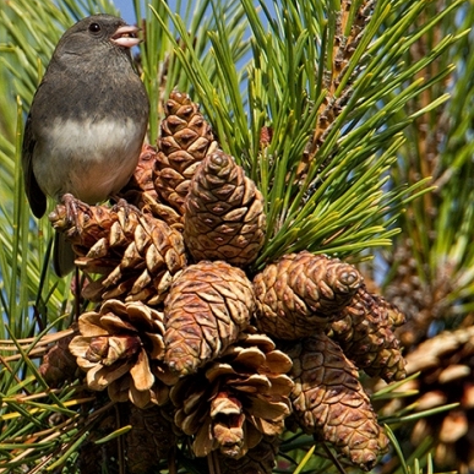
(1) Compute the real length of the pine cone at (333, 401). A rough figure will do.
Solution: 0.06m
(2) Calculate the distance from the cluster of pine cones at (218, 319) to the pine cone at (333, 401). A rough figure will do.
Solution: 0.06m
